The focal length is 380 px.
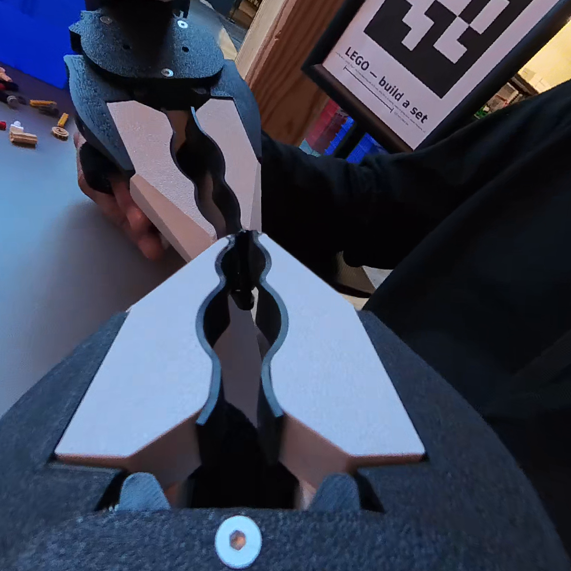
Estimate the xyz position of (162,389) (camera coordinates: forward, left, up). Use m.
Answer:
(0.074, 0.025, -0.021)

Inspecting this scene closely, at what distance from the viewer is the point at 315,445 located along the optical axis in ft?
0.22

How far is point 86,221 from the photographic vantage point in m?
0.24

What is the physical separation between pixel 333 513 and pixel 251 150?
165 mm

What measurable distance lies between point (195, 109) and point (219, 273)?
0.411 feet

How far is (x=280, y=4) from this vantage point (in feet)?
2.19

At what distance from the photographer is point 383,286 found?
1.362 ft

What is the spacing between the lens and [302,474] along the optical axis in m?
0.08

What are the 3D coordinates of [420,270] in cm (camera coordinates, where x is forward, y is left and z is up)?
(39.3, -13.1, 1.5)

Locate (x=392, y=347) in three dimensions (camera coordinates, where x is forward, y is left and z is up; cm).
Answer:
(9.0, -2.4, -1.4)

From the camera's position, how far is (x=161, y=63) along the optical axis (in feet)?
0.59

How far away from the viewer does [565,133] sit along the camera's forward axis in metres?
0.33

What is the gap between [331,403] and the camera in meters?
0.07

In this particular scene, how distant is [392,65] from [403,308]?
36.0 centimetres

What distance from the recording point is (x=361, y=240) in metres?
0.45
